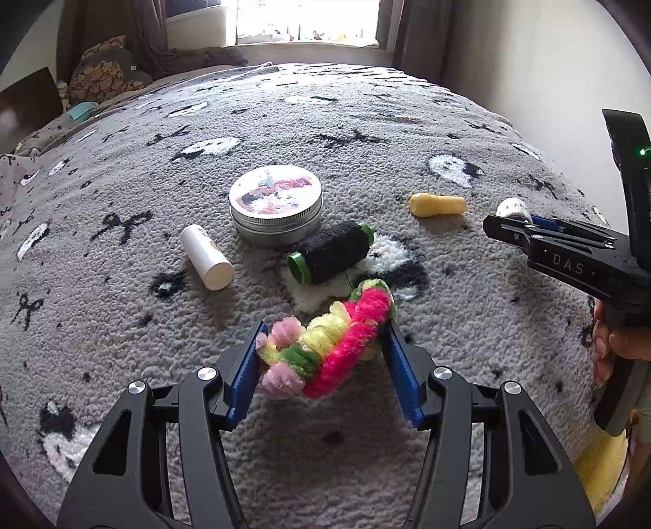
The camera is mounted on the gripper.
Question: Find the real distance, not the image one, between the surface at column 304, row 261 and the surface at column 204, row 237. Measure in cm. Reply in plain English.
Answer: The straight-line distance between the surface at column 304, row 261 and the surface at column 204, row 237 is 6.9 cm.

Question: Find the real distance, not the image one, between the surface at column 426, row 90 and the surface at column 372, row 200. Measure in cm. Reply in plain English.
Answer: The straight-line distance between the surface at column 426, row 90 and the surface at column 372, row 200 is 63.6 cm.

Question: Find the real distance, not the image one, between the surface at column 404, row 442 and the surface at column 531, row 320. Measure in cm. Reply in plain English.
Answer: The straight-line distance between the surface at column 404, row 442 and the surface at column 531, row 320 is 13.1 cm.

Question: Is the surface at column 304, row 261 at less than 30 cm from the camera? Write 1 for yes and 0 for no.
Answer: 1

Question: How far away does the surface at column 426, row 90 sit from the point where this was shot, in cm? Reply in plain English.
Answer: The depth of the surface at column 426, row 90 is 57.3 cm.

